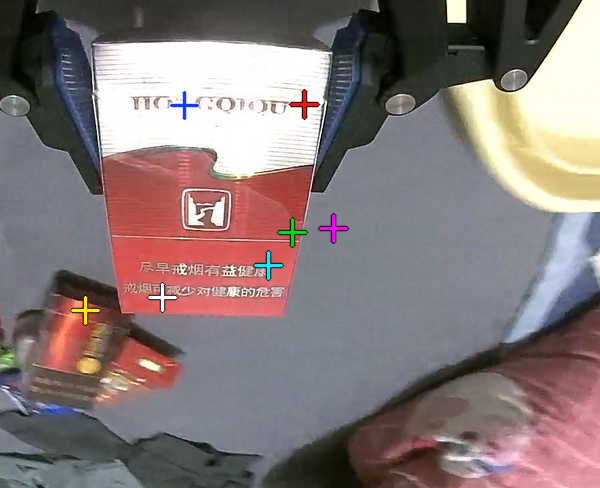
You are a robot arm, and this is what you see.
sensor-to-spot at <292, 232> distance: 11.1cm
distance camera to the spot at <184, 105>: 8.6cm
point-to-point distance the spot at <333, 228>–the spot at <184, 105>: 18.5cm
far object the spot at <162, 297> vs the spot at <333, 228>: the spot at <333, 228>
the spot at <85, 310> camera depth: 23.8cm
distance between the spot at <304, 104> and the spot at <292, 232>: 3.5cm
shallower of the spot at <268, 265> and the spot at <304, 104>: the spot at <304, 104>
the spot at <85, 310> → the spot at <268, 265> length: 18.0cm
